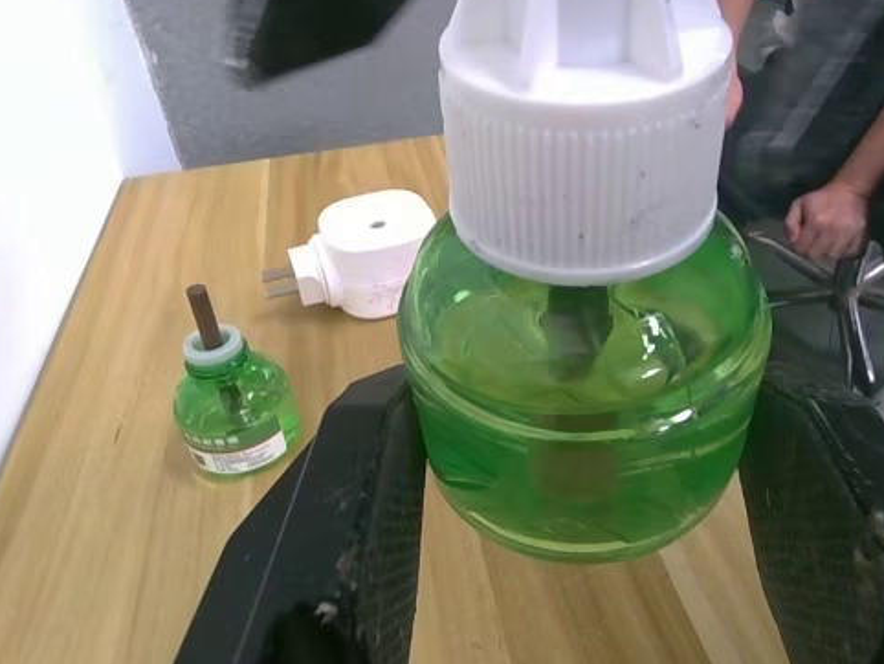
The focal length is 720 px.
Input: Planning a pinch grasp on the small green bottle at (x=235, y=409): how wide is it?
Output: The small green bottle at (x=235, y=409): about 3.6 cm.
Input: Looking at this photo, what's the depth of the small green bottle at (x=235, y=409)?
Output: Around 26.3 cm.
